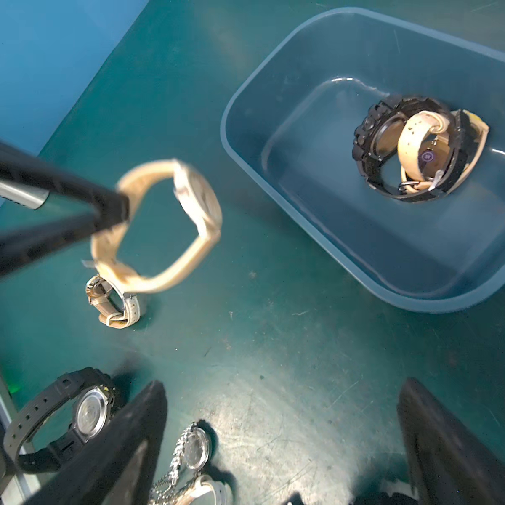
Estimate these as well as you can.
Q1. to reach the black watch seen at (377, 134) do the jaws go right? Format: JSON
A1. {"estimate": true}

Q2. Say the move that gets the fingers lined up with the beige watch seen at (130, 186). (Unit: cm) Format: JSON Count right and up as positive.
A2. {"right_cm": -8.0, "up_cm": 4.7}

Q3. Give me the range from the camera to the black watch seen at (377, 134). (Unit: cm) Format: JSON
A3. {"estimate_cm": 22.4}

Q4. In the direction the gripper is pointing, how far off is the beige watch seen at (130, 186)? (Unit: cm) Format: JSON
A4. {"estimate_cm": 8.2}

